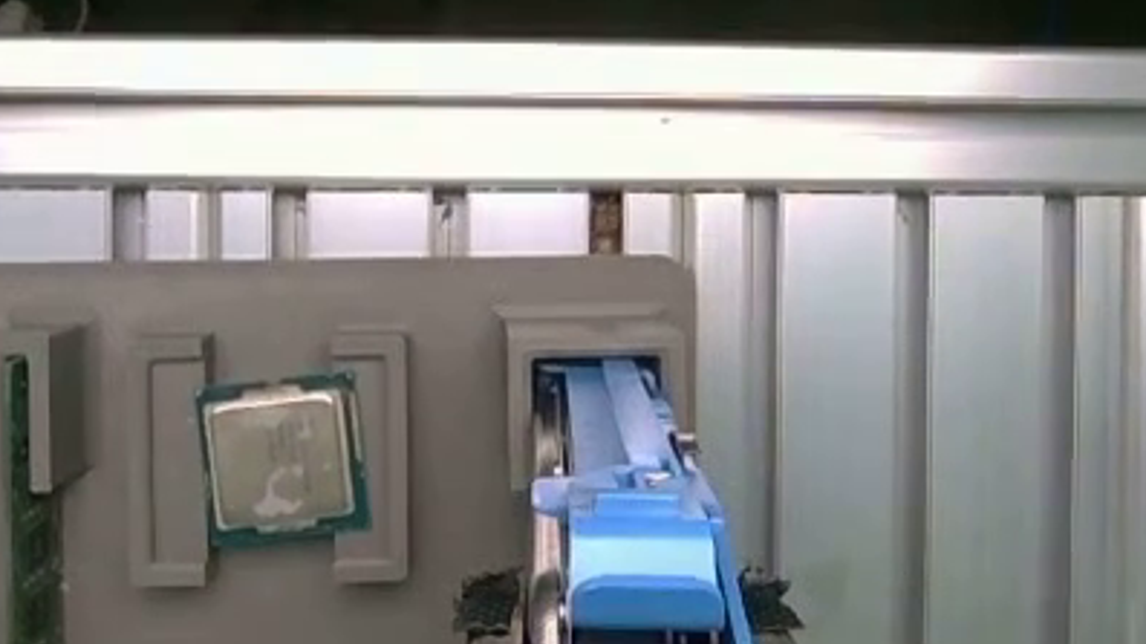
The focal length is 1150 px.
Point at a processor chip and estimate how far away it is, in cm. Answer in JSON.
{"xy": [284, 457], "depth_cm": 26.7}
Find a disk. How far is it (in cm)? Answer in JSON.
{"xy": [616, 446], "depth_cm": 18.1}
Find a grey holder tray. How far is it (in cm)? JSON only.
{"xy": [474, 313], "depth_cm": 28.3}
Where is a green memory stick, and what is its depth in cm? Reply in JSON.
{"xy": [33, 587], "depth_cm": 25.9}
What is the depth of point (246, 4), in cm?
107.2
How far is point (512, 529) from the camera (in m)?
0.284
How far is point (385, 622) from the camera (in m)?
0.281
